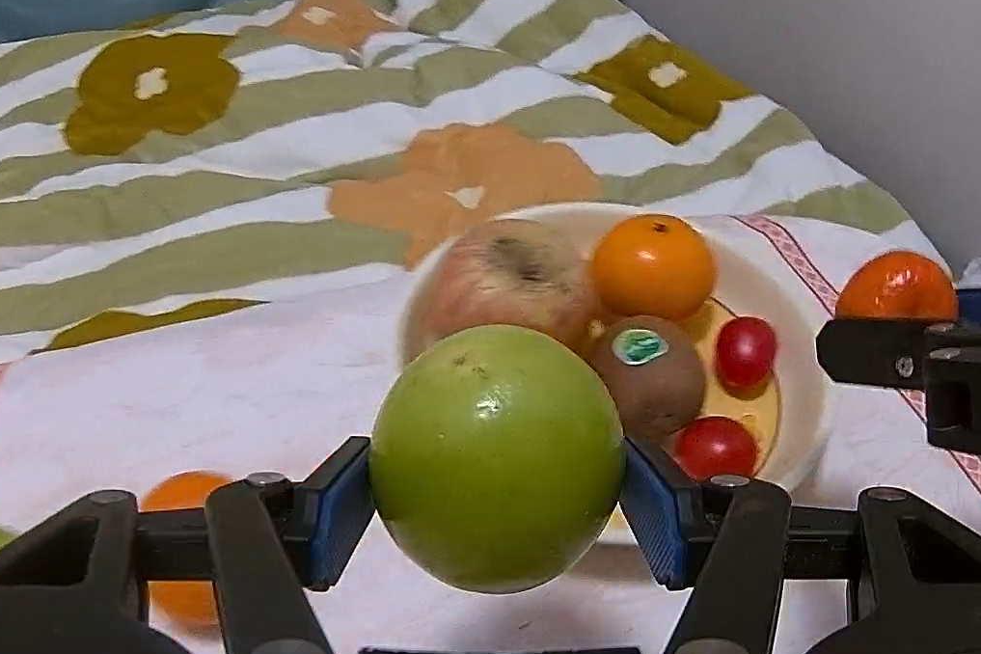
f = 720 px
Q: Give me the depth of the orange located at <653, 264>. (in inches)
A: 12.9
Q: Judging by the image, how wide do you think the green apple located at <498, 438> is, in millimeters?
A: 48
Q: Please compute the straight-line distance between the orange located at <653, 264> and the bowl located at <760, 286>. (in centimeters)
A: 6.6
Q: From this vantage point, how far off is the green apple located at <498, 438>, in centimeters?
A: 12.1
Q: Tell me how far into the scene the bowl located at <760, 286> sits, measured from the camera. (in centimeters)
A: 35.0
